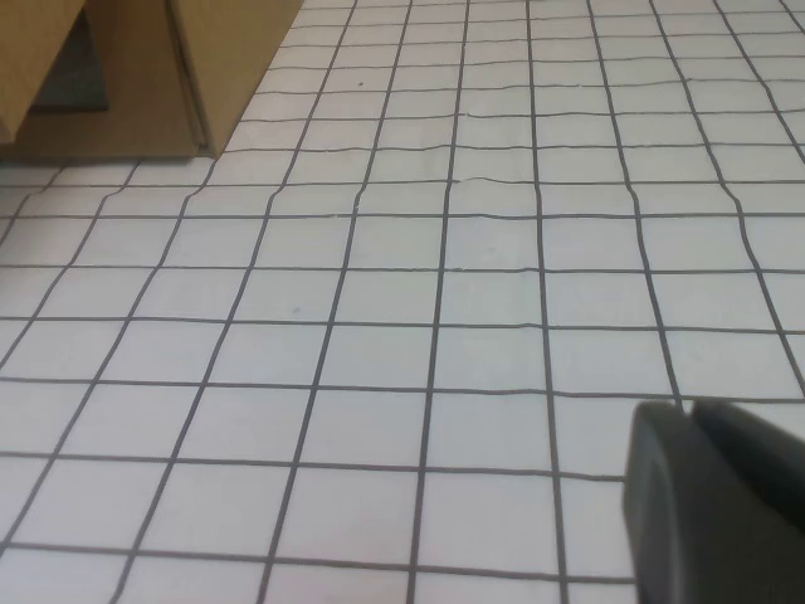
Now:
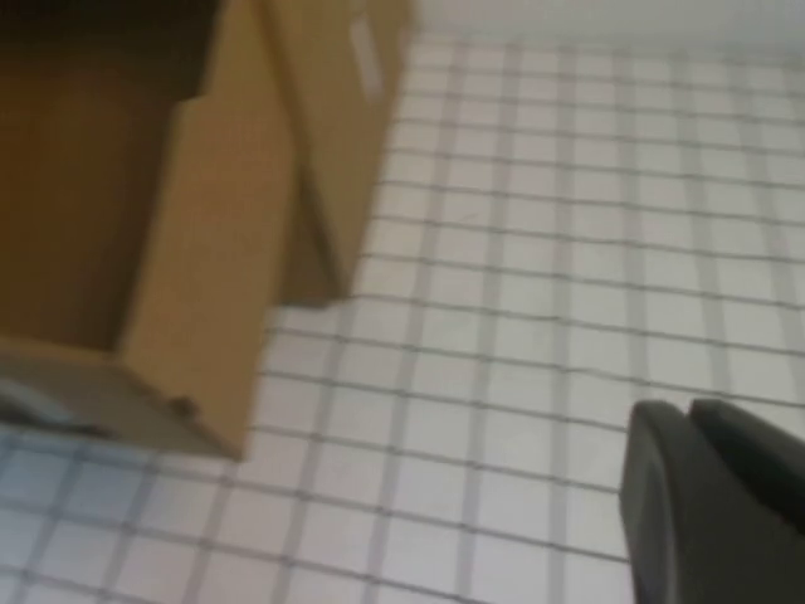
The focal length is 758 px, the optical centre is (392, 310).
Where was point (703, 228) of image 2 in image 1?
[584, 70]
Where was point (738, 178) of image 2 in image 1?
[614, 36]
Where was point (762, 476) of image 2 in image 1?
on the gripper
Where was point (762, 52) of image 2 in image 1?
out of view
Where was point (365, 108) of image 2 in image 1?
out of view
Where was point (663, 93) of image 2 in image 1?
out of view
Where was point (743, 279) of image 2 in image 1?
[630, 99]
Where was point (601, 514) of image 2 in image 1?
[495, 283]
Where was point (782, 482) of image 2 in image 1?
on the gripper
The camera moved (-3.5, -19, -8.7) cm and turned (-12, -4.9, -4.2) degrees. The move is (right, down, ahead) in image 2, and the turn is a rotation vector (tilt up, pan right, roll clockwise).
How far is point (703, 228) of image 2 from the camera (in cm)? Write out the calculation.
Match in image 1: (584, 70)
Lens distortion: small
Without the rotation = (584, 70) rotated by (12, 4.9, 4.2) degrees = (703, -110)
Parallax in y = -110 − 228 = -338 px
Pixels from centre = -110 − 310 = -420 px
Depth = (focal length × move down − pixels from centre × move ahead) / parallax = (758 × (-19) − (-420) × (-8.7)) / (-338) = (-14402 − 3654) / (-338) = -18056 / (-338) = 53.4 cm
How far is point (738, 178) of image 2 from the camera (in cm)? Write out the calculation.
Match in image 1: (614, 36)
Lens distortion: small
Without the rotation = (614, 36) rotated by (12, 4.9, 4.2) degrees = (744, -151)
Parallax in y = -151 − 178 = -329 px
Pixels from centre = -151 − 310 = -461 px
Depth = (focal length × move down − pixels from centre × move ahead) / parallax = (758 × (-19) − (-461) × (-8.7)) / (-329) = (-14402 − 4010.7) / (-329) = -18412.7 / (-329) = 56.0 cm
